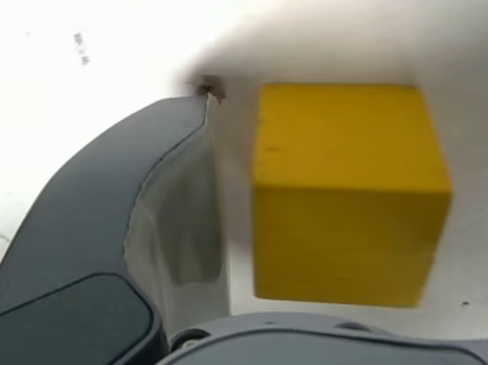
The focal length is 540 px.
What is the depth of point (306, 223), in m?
0.114
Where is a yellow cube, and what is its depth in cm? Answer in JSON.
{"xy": [348, 193], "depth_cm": 10.8}
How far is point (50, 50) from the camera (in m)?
0.144
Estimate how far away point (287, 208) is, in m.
0.113
